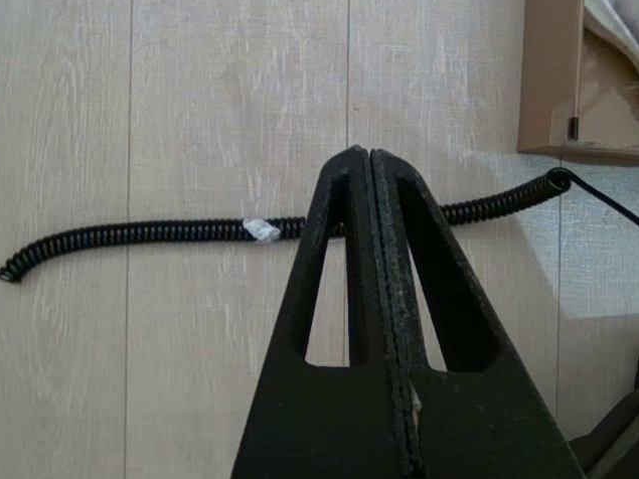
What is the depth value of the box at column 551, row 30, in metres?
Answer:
0.580 metres
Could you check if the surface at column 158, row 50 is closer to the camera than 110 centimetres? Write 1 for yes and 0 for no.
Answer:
1
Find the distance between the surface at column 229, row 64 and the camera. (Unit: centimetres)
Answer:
61.8 centimetres
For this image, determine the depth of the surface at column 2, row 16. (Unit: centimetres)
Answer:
60.5 centimetres
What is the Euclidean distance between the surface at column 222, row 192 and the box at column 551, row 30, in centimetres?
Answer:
33.6 centimetres
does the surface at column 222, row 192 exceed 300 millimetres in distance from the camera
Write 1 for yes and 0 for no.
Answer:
1
